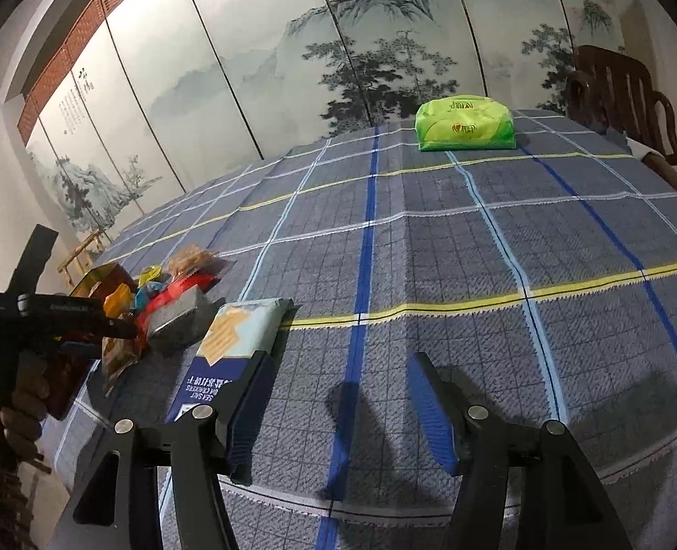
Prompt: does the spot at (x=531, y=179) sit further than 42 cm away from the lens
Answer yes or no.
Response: no

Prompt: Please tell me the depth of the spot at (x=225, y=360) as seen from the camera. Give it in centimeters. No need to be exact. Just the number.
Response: 16

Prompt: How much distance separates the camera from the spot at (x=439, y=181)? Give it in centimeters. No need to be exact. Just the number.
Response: 27

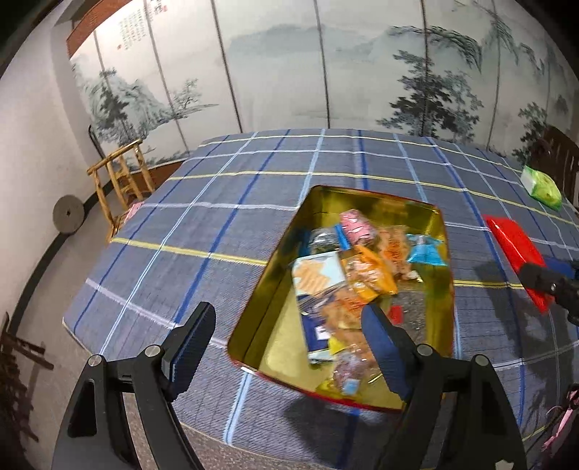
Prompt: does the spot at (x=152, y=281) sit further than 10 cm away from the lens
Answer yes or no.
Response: yes

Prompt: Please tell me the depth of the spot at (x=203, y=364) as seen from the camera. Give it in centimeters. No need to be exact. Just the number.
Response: 19

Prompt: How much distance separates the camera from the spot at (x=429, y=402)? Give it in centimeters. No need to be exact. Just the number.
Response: 4

